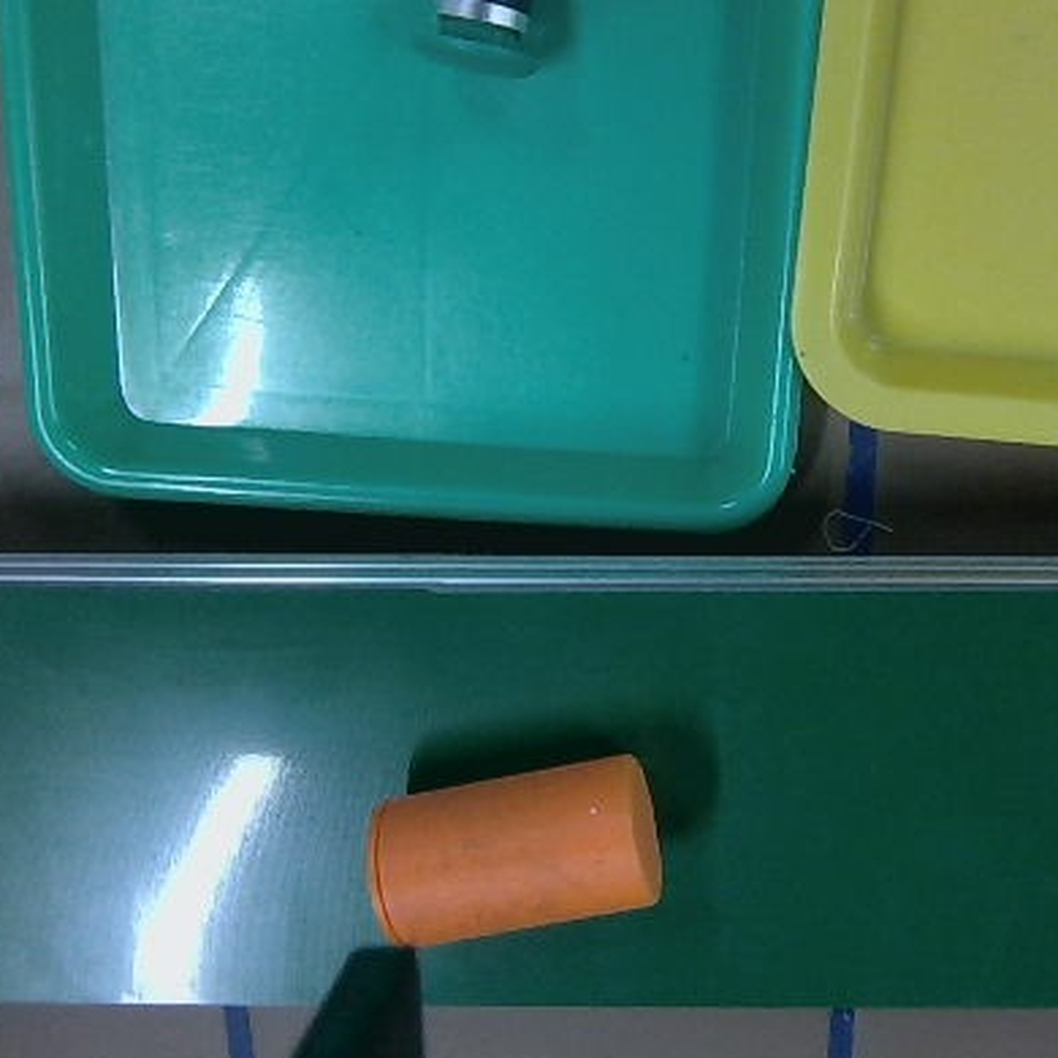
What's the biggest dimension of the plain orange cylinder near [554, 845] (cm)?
I make the plain orange cylinder near [554, 845] about 8.5cm.
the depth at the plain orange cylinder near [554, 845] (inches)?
14.5in, roughly.
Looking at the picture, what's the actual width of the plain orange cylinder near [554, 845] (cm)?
I'd say 4.4cm.
